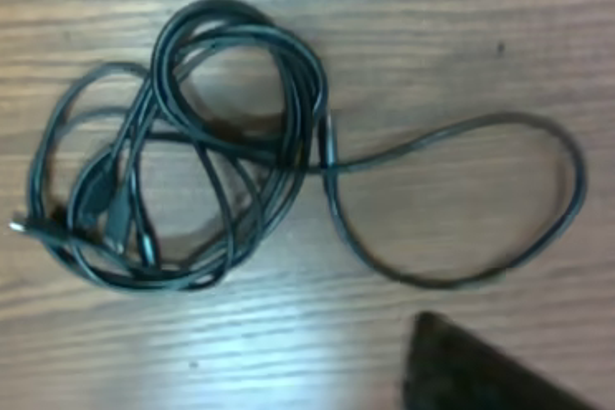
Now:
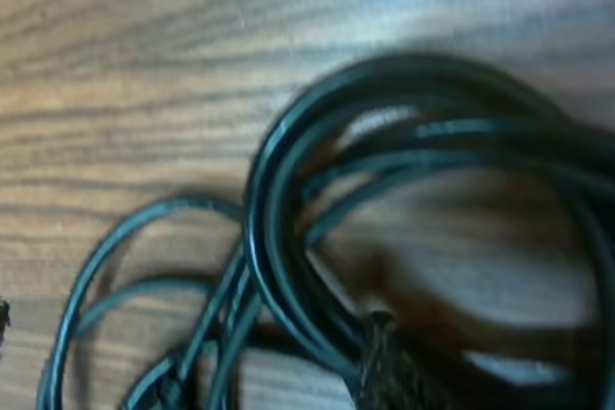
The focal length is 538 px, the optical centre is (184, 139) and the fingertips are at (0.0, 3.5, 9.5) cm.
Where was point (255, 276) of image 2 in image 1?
[154, 94]
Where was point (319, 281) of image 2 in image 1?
[183, 98]
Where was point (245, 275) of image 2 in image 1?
[149, 96]
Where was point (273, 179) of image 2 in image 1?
[162, 50]
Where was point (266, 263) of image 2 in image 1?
[161, 86]
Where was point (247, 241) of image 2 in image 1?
[152, 77]
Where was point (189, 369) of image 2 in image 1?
[115, 155]
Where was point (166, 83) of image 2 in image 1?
[102, 7]
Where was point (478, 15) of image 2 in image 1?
out of view
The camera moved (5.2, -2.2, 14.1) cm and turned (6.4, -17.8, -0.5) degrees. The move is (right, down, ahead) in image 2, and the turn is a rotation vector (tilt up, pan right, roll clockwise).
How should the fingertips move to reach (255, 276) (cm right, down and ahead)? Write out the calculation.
In image 1: (154, 94)
Lens distortion: small
Corrected for the turn = (154, 94) rotated by (-6.4, 17.8, 0.5) degrees = (324, 155)
Disparity in y = 155 - 276 = -121 px
Pixels from centre = 155 - 139 = 16 px
Depth = (focal length * move down - pixels from centre * move ahead) / disparity = (538 * (-2.2) - 16 * 14.1) / (-121) = (-1183.6 - 225.6) / (-121) = -1409.2 / (-121) = 11.6 cm
Right of the camera = (x - centre x) * depth / focal length = (255 - 184) * 11.6 / 538 = 1.5 cm
Down from the camera = (y - centre y) * depth / focal length = (276 - 139) * 11.6 / 538 = 3.0 cm
Offset = (right, down, depth) - fingertips = (1.5, 3.0, 11.6) - (0.0, 3.5, 9.5) = (1.5, -0.5, 2.1) cm
Between the fingers? no
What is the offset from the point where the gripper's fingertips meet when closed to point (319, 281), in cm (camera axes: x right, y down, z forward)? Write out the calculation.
In image 1: (183, 98)
Lens distortion: small
Corrected for the turn = (183, 98) rotated by (-6.4, 17.8, 0.5) degrees = (356, 159)
Disparity in y = 159 - 281 = -122 px
Pixels from centre = 159 - 139 = 20 px
Depth = (focal length * move down - pixels from centre * move ahead) / disparity = (538 * (-2.2) - 20 * 14.1) / (-122) = (-1183.6 - 282) / (-122) = -1465.6 / (-122) = 12.0 cm
Right of the camera = (x - centre x) * depth / focal length = (319 - 184) * 12.0 / 538 = 3.0 cm
Down from the camera = (y - centre y) * depth / focal length = (281 - 139) * 12.0 / 538 = 3.2 cm
Offset = (right, down, depth) - fingertips = (3.0, 3.2, 12.0) - (0.0, 3.5, 9.5) = (3.0, -0.3, 2.5) cm
Between the fingers? no
